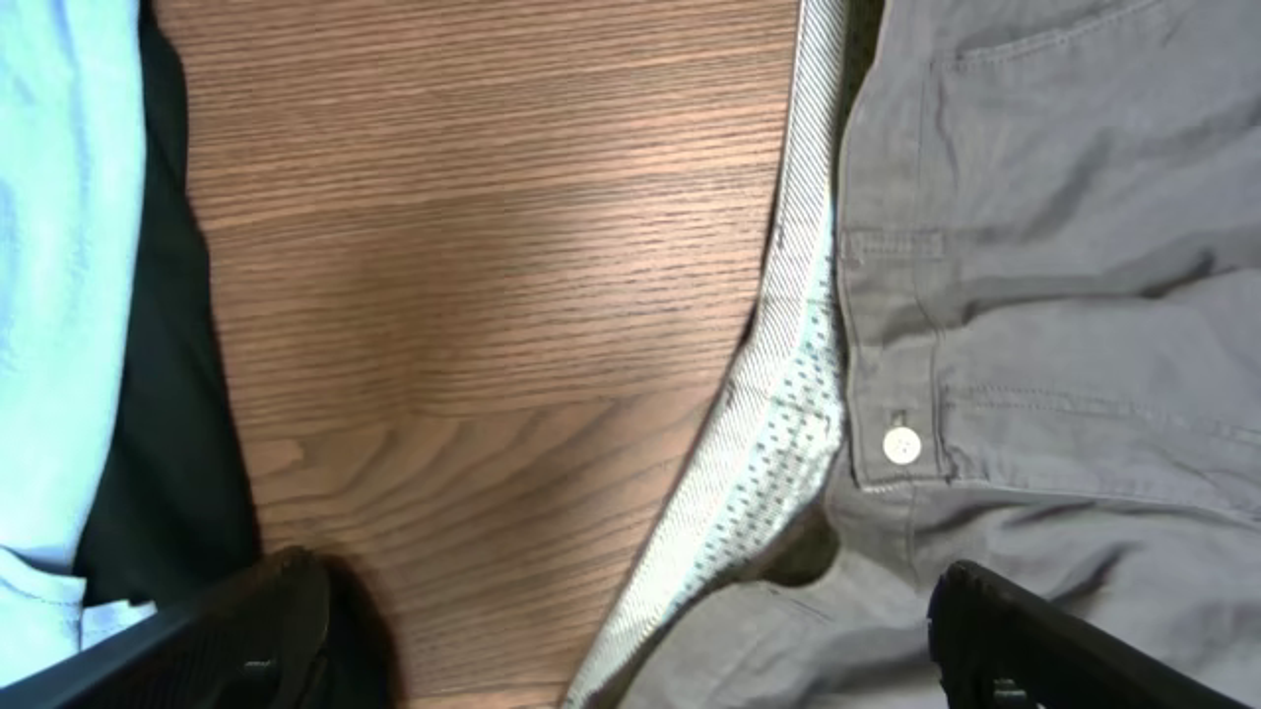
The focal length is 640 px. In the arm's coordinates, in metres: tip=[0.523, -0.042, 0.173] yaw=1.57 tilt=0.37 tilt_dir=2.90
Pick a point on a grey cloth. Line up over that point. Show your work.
Grey cloth: at (1049, 170)
Spot straight below the gripper: (593, 394)
Offset right in the image ~ 0.195 m
Offset up in the image ~ 0.097 m
Image right, in the arm's axes = (cos(yaw), sin(yaw)) = (cos(1.57), sin(1.57)) = (0.001, 1.000)
Image up, in the arm's axes = (-sin(yaw), cos(yaw)) = (-1.000, 0.001)
Move = offset right * image right + offset up * image up = 0.195 * (0.001, 1.000) + 0.097 * (-1.000, 0.001) = (-0.097, 0.195) m
Target = tip + move = (0.523, -0.042) + (-0.097, 0.195) = (0.426, 0.153) m
Distance to move = sqrt((-0.097)**2 + 0.195**2) = 0.218 m
Lined up before moving (within 0.02 m)? 0.218 >= 0.02, so no
